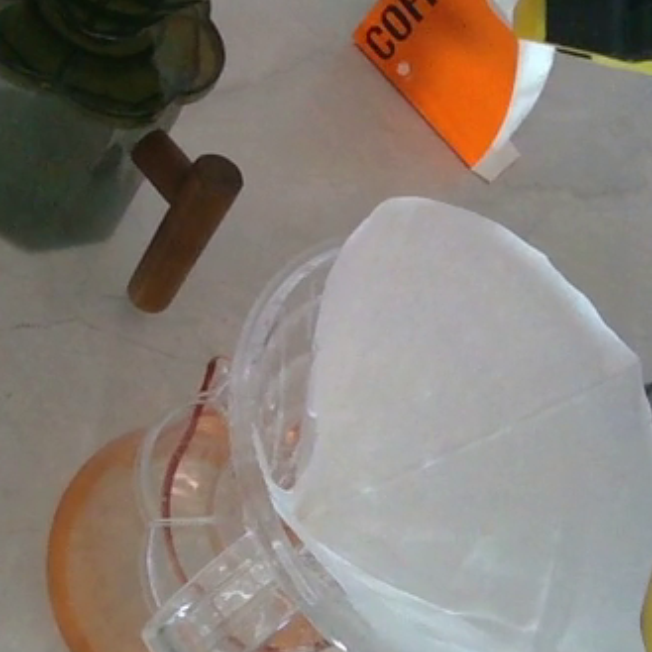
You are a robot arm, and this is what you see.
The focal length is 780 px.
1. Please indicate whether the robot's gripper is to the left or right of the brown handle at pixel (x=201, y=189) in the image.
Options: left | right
right
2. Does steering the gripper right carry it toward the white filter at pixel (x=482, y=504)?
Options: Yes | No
Yes
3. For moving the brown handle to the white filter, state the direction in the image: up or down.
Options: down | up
down
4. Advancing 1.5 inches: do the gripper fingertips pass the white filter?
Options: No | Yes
No
